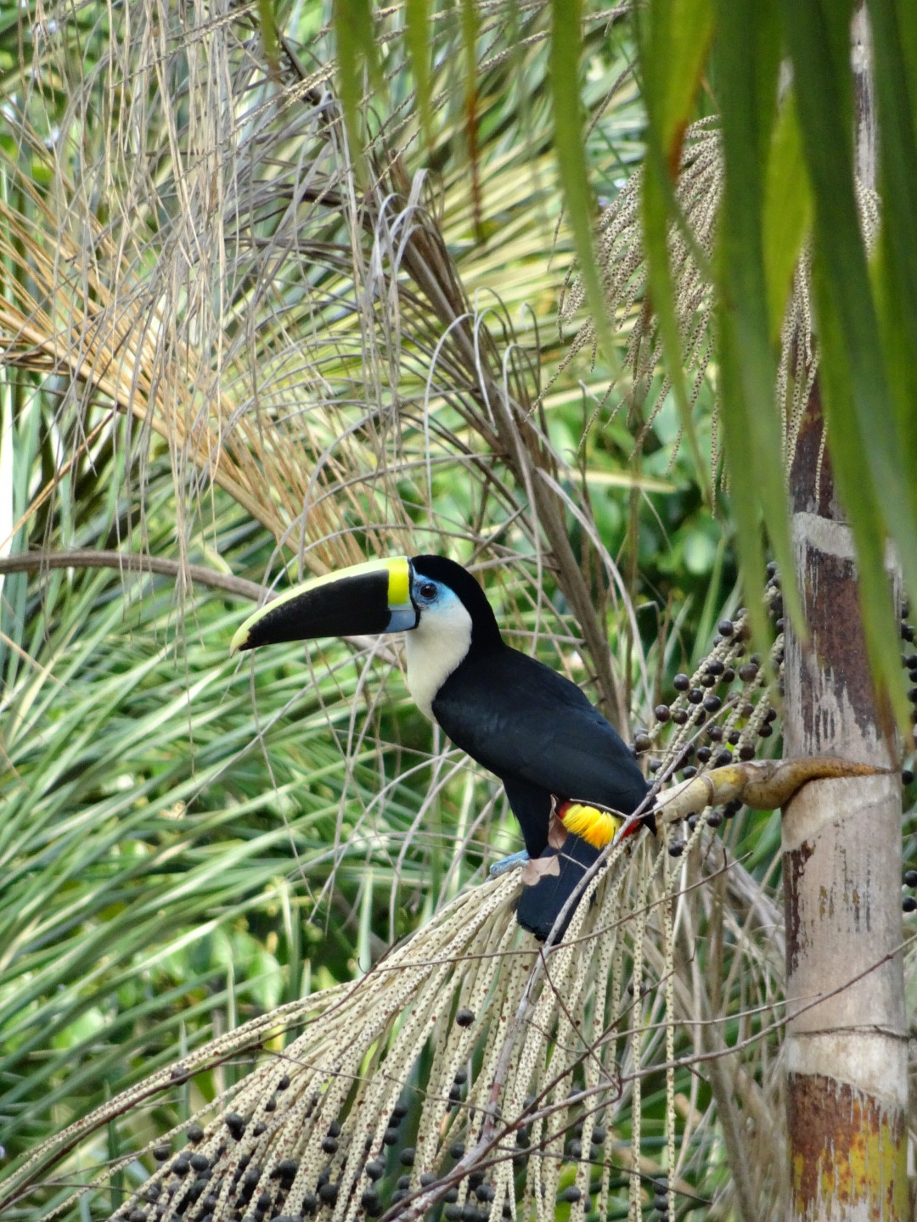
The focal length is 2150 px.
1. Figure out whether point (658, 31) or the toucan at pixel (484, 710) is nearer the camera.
It looks like point (658, 31) is nearer.
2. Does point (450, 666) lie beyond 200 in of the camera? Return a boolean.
false
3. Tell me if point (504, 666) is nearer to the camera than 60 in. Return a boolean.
false
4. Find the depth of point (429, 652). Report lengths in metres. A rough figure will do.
Close to 1.97 m.
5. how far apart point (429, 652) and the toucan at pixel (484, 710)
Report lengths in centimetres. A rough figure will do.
The distance is about 10 cm.
